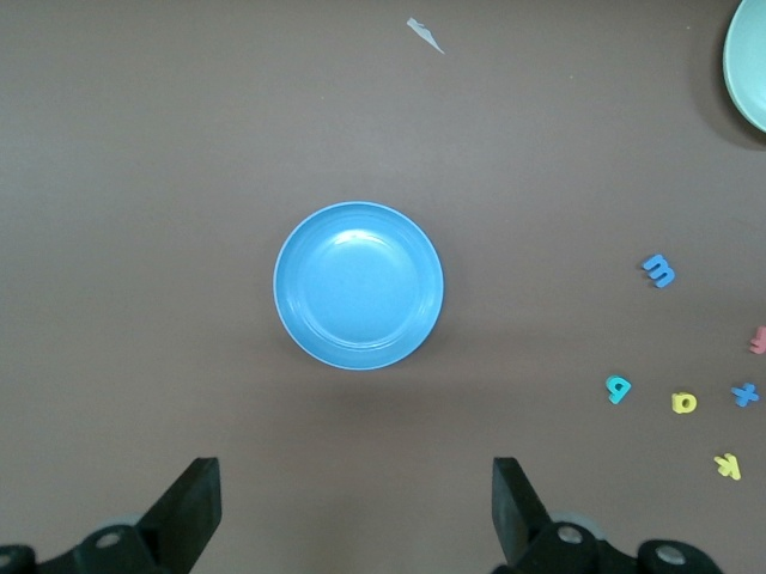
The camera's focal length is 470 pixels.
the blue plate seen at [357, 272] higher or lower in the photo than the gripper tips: Higher.
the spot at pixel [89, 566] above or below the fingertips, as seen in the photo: Below.
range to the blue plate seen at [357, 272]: 55.7 centimeters.
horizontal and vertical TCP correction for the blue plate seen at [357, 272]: Left 2.6 centimeters / up 5.2 centimeters.
